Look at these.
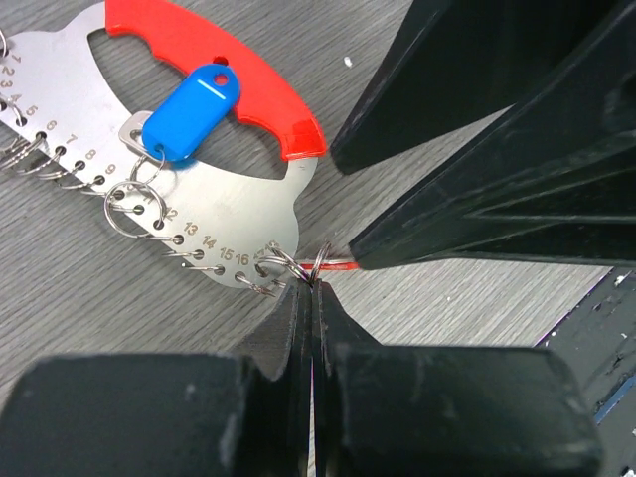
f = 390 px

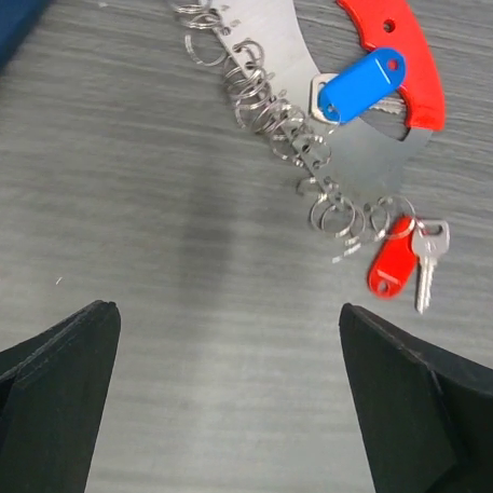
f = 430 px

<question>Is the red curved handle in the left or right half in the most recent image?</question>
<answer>Right.</answer>
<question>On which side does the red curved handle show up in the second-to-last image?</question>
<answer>Left.</answer>
